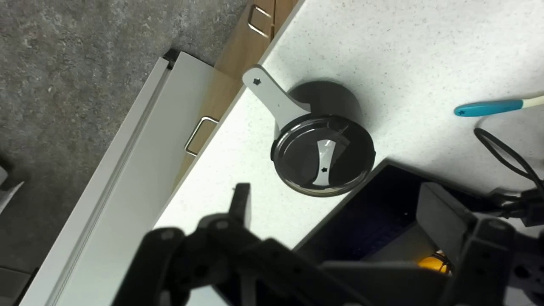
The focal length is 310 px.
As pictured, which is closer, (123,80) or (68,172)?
(123,80)

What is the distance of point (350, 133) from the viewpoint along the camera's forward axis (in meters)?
0.32

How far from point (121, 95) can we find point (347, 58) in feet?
4.54

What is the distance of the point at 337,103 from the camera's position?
0.32m

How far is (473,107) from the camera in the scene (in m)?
0.39

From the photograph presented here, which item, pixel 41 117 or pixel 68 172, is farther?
pixel 68 172

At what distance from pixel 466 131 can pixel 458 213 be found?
1.192 feet

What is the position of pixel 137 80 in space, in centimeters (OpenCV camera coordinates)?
(-61.6, -33.0, 141.6)

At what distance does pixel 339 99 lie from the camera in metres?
0.33

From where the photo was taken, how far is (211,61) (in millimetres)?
1349

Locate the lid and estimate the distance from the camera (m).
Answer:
[303, 160], 0.340 m

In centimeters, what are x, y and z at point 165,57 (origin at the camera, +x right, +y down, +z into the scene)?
(-42.3, -37.8, 122.5)

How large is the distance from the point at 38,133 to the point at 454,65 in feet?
6.22

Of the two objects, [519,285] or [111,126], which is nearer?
[519,285]

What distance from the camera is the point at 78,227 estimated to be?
644 millimetres

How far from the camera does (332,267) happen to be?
97 millimetres

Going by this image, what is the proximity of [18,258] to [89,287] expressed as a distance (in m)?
2.71

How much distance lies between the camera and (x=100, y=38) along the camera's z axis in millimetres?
1270
